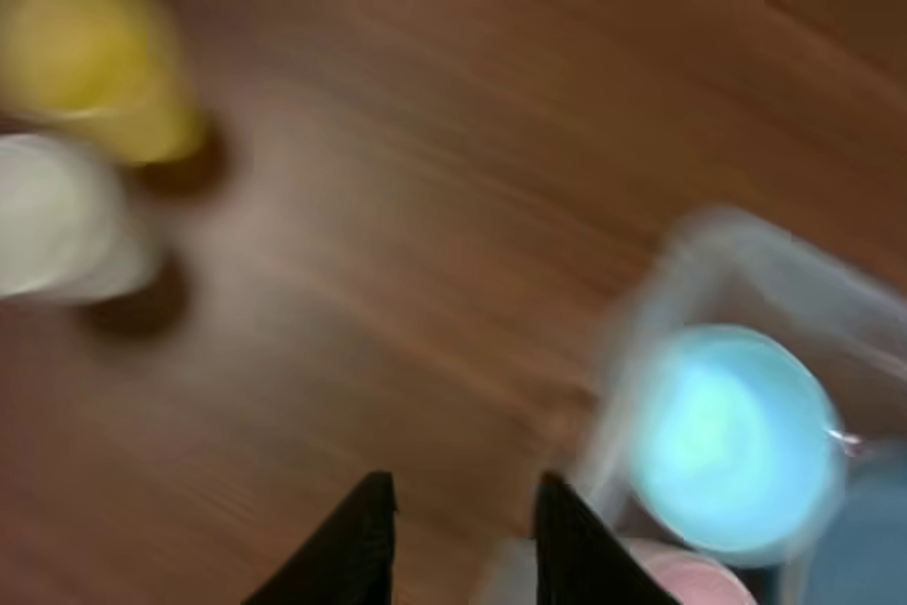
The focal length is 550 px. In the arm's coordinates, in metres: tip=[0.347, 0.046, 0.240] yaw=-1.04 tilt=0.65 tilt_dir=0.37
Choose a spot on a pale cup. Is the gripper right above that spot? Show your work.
Pale cup: pixel (32, 219)
Going straight down, the gripper lands at: (417, 428)
Offset right in the picture: about -0.196 m
Offset up in the picture: about 0.102 m
Picture right, in the arm's axes = (cos(yaw), sin(yaw)) = (cos(-1.04), sin(-1.04)) = (0.506, -0.862)
Picture up, in the arm's axes = (-sin(yaw), cos(yaw)) = (0.862, 0.506)
Move = offset right * picture right + offset up * picture up = -0.196 * (0.506, -0.862) + 0.102 * (0.862, 0.506) = (-0.011, 0.221) m
New position = tip + move = (0.347, 0.046) + (-0.011, 0.221) = (0.336, 0.267) m
Length of the move = sqrt((-0.011)^2 + 0.221^2) = 0.221 m
Lined up (within 0.02 m)? 0.221 >= 0.02, so no
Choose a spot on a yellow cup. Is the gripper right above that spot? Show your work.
Yellow cup: pixel (86, 71)
Going straight down, the gripper lands at: (417, 428)
Offset right in the picture: about -0.184 m
Offset up in the picture: about 0.187 m
Picture right, in the arm's axes = (cos(yaw), sin(yaw)) = (cos(-1.04), sin(-1.04)) = (0.506, -0.862)
Picture up, in the arm's axes = (-sin(yaw), cos(yaw)) = (0.862, 0.506)
Move = offset right * picture right + offset up * picture up = -0.184 * (0.506, -0.862) + 0.187 * (0.862, 0.506) = (0.068, 0.253) m
New position = tip + move = (0.347, 0.046) + (0.068, 0.253) = (0.415, 0.299) m
Length of the move = sqrt(0.068^2 + 0.253^2) = 0.262 m
Lined up (within 0.02 m)? 0.262 >= 0.02, so no
